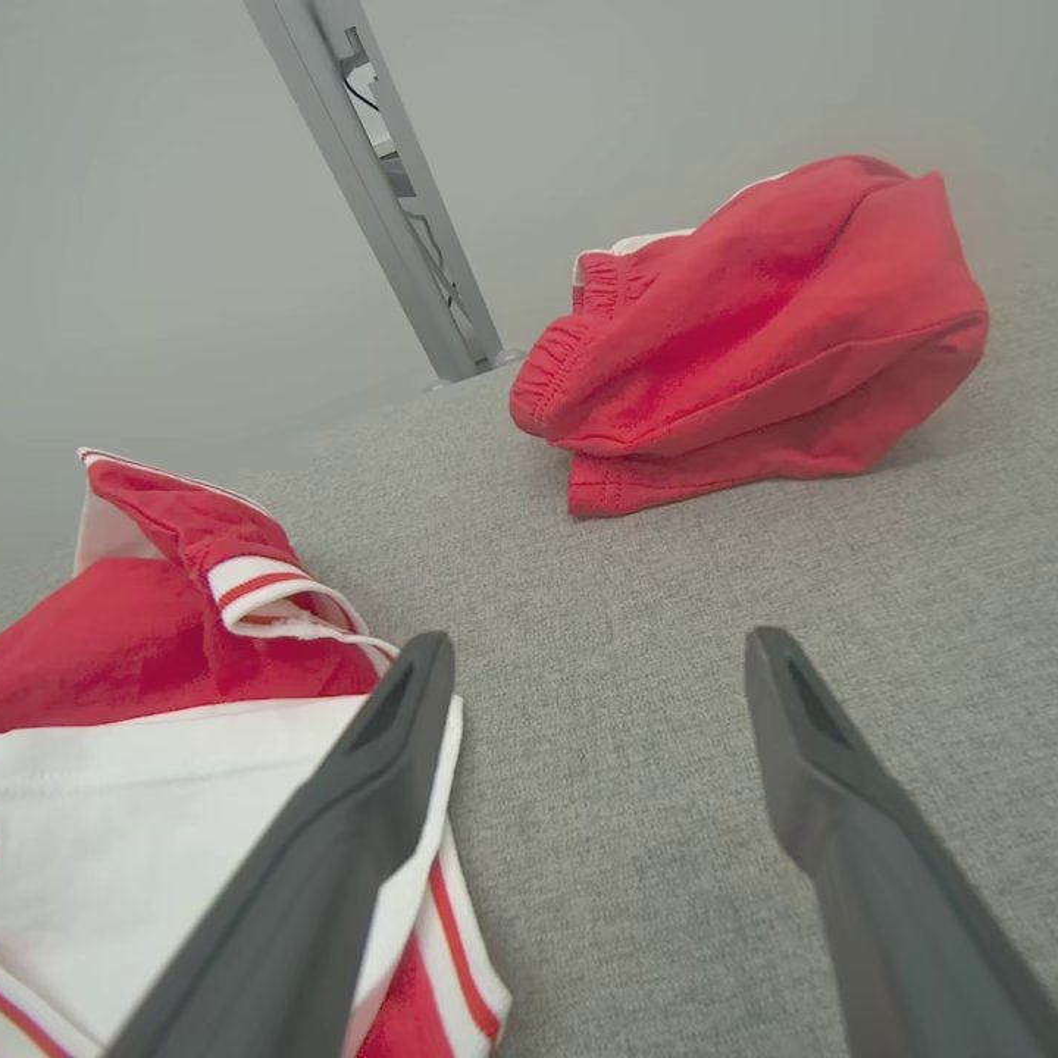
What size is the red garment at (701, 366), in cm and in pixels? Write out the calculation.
Physical size ≈ 13.1 cm
Edges: (528, 431), (966, 269)
Size in the image = √((966 − 528)² + (431 − 269)²) = 467 px
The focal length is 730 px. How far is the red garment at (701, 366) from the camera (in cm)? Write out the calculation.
Depth = focal length × physical size ÷ size in the image = 730 × 13.1 ÷ 467 = 20.5 cm
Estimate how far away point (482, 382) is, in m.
0.37
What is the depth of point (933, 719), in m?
0.16
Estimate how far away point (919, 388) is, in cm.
19.6
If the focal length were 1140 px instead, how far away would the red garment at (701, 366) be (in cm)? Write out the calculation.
Depth = focal length × physical size ÷ size in the image = 1140 × 13.1 ÷ 467 = 32.0 cm
